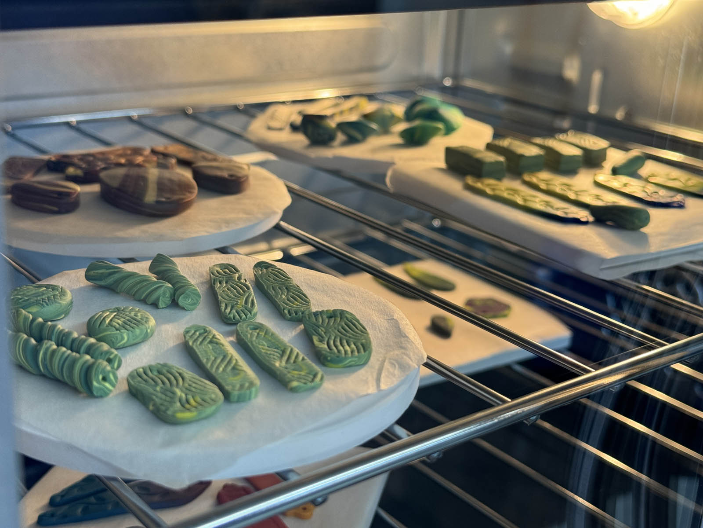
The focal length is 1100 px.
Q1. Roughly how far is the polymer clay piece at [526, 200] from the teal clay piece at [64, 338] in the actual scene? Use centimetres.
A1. Around 25.8 cm

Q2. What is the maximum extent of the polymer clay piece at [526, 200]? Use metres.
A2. Around 0.065 m

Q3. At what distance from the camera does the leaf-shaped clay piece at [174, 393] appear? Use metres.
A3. Around 0.345 m

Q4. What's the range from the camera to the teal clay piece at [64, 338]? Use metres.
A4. Around 0.362 m

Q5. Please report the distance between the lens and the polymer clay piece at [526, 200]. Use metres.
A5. Around 0.537 m

